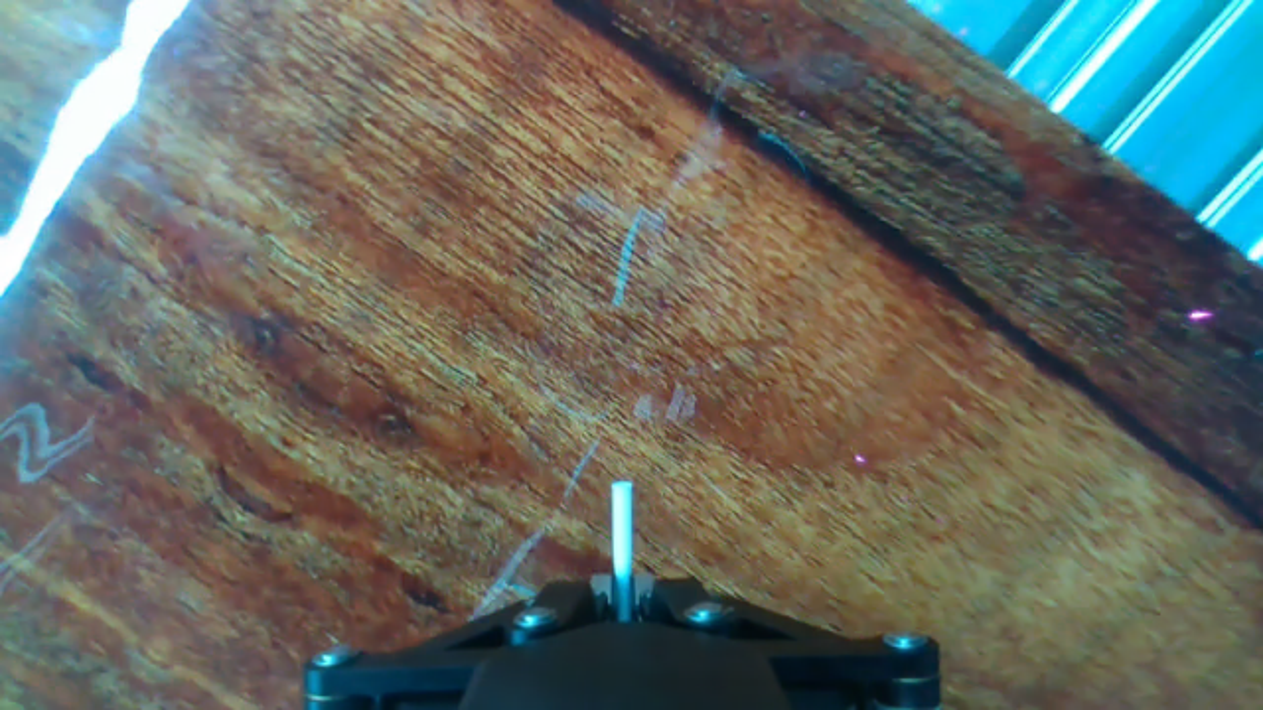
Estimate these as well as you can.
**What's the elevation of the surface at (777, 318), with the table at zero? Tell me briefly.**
Measured up from the table, the surface at (777, 318) is at 0.000 metres.

